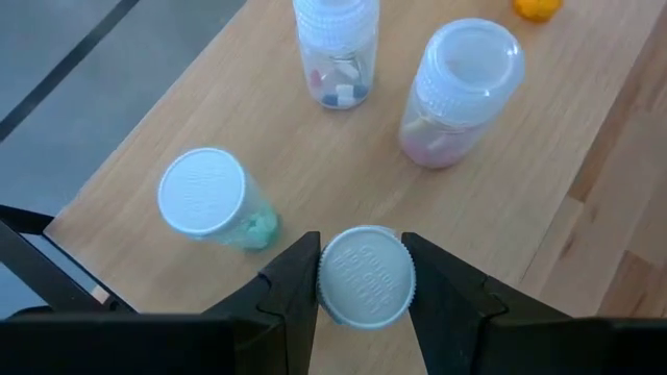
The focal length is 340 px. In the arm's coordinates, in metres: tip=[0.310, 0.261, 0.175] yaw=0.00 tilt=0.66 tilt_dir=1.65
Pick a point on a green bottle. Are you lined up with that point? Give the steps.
Green bottle: at (214, 203)
Going straight down, the gripper lands at: (367, 249)
Gap right in the picture: about -0.045 m
Gap up in the picture: about 0.012 m
Picture right, in the arm's axes = (cos(yaw), sin(yaw)) = (cos(0.00), sin(0.00)) = (1.000, 0.000)
Picture up, in the arm's axes = (-sin(yaw), cos(yaw)) = (0.000, 1.000)
Move = gap right * picture right + gap up * picture up = -0.045 * (1.000, 0.000) + 0.012 * (0.000, 1.000) = (-0.045, 0.012) m
New position = tip + move = (0.310, 0.261) + (-0.045, 0.012) = (0.265, 0.273) m
Length of the move = sqrt((-0.045)^2 + 0.012^2) = 0.047 m
Lined up (within 0.02 m)? 0.047 >= 0.02, so no
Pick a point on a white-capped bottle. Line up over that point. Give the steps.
White-capped bottle: at (364, 276)
Going straight down, the gripper lands at: (367, 249)
Gap right in the picture: about -0.002 m
Gap up in the picture: about -0.009 m
Picture right, in the arm's axes = (cos(yaw), sin(yaw)) = (cos(0.00), sin(0.00)) = (1.000, 0.000)
Picture up, in the arm's axes = (-sin(yaw), cos(yaw)) = (0.000, 1.000)
Move = gap right * picture right + gap up * picture up = -0.002 * (1.000, 0.000) + (-0.009) * (0.000, 1.000) = (-0.002, -0.009) m
New position = tip + move = (0.310, 0.261) + (-0.002, -0.009) = (0.308, 0.252) m
Length of the move = sqrt((-0.002)^2 + (-0.009)^2) = 0.009 m
Already lined up (within 0.02 m)? 0.009 < 0.02, so yes
